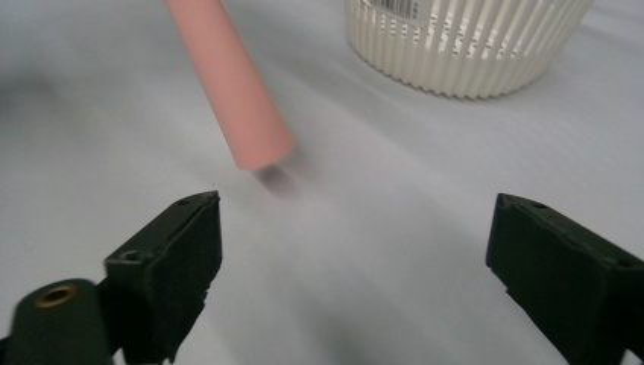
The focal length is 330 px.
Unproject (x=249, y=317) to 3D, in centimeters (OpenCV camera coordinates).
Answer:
(-3.0, 5.6, 13.8)

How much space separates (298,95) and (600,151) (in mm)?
177

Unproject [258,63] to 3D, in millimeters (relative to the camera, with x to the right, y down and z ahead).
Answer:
(-47, -89, 246)

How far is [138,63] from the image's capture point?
25.6 centimetres

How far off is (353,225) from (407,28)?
0.380 ft

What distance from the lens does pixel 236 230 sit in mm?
163

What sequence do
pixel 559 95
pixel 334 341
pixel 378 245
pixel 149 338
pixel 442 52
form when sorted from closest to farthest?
pixel 149 338 → pixel 334 341 → pixel 378 245 → pixel 442 52 → pixel 559 95

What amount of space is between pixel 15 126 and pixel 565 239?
0.301 m

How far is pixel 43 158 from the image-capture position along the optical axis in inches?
7.89

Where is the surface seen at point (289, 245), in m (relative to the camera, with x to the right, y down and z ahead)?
(-0.015, 0.030, 0.156)

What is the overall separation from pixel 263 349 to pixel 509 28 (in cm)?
19.1

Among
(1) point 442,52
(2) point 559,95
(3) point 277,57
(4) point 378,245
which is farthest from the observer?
(3) point 277,57

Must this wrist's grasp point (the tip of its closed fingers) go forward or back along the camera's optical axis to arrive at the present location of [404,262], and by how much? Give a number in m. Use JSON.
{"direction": "forward", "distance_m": 0.035}

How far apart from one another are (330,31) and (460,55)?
120mm

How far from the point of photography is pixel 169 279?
6.5 centimetres

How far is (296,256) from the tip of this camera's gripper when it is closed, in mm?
53

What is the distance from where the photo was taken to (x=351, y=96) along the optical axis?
0.216 m

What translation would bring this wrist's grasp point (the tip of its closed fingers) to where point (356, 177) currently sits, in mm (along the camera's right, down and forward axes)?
(10, -9, 65)

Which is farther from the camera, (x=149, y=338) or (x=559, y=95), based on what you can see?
(x=559, y=95)

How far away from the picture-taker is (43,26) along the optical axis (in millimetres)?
303

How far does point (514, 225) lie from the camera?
8.4 cm

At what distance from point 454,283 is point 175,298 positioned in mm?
115

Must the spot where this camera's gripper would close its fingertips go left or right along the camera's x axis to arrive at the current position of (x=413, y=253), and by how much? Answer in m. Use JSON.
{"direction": "right", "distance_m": 0.033}

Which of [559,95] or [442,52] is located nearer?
[442,52]

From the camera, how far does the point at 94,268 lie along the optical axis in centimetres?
15.5

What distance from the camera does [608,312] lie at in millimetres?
61

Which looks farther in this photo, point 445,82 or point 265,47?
point 265,47
